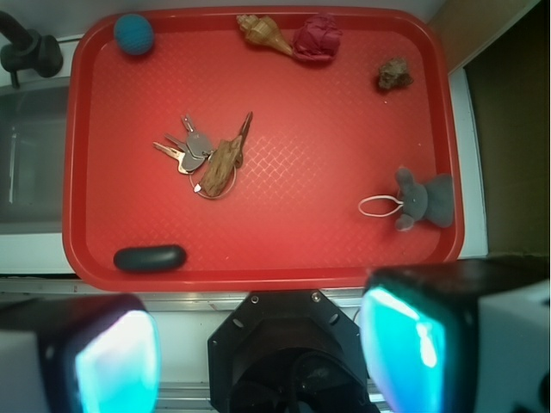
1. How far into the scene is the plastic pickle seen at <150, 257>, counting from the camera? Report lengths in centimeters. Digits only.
26.4
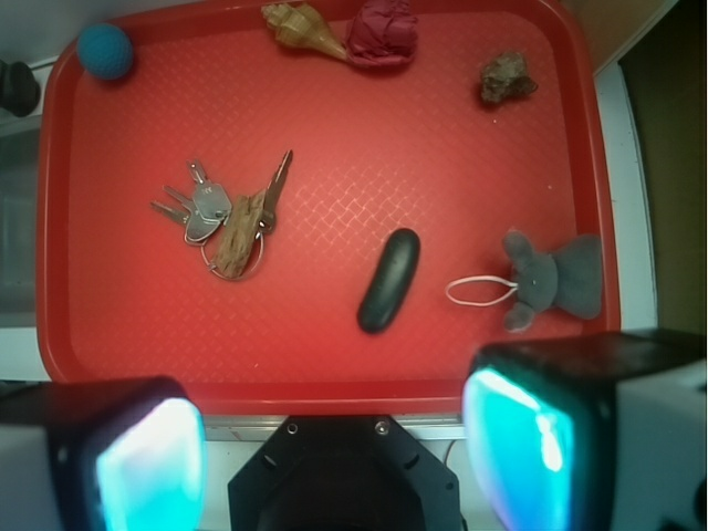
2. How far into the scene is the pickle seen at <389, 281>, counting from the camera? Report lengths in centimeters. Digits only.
23.6
